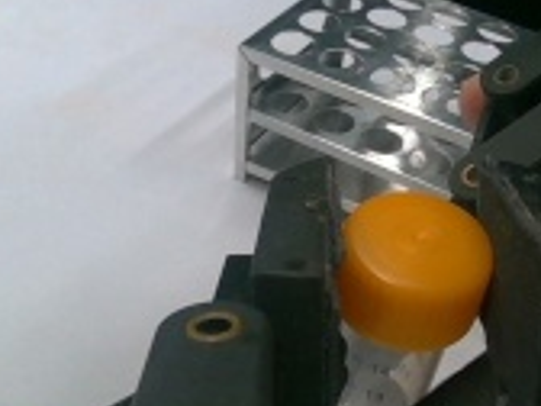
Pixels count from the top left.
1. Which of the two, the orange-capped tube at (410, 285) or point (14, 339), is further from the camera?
point (14, 339)
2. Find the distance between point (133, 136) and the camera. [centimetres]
36.0
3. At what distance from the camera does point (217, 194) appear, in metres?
0.333
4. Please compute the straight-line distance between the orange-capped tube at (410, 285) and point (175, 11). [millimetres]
404
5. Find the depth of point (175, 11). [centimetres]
46.2
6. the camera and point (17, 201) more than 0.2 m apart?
Yes
